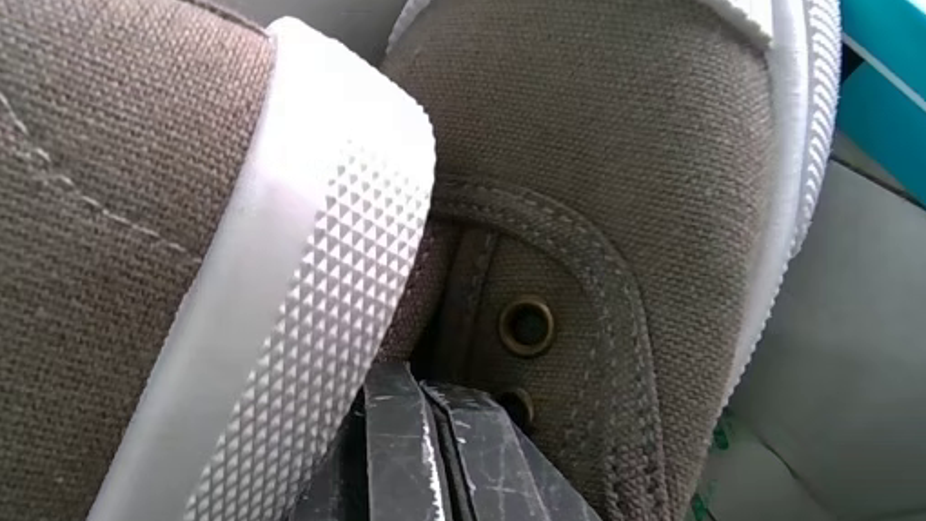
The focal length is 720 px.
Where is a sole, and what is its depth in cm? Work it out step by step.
Location: (285, 313)
Endpoints: (137, 410), (308, 478)
Size in the image = √((308 − 137)² + (478 − 410)²) = 184 px
Physical size ≈ 1.7 cm
Depth = focal length × physical size ÷ size in the image = 720 × 1.7 ÷ 184 = 6.7 cm
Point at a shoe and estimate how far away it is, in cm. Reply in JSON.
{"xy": [623, 86], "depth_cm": 8.8}
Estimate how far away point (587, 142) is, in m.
0.089
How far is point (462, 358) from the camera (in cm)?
9.5
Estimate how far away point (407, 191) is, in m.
0.071
